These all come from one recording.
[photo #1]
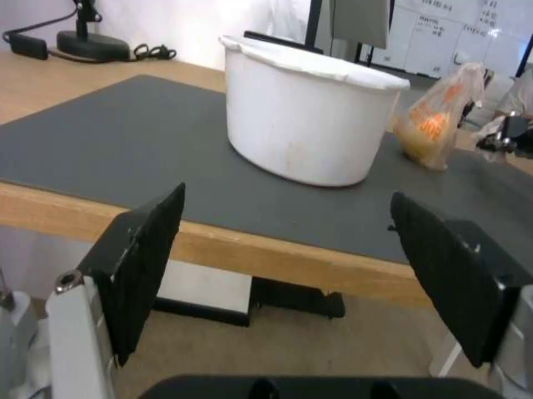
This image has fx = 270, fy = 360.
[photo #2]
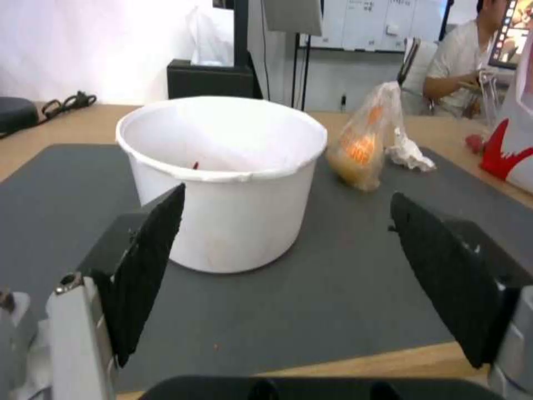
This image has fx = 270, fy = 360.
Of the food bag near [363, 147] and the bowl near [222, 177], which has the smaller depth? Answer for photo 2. the bowl
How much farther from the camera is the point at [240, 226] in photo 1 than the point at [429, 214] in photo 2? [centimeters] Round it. 12 cm
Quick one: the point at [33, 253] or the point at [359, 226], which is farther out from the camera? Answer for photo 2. the point at [359, 226]
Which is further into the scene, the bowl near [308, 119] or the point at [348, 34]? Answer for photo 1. the point at [348, 34]
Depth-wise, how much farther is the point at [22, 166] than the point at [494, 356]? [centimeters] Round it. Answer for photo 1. 14 cm
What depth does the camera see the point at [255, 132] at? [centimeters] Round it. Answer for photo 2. 40 cm
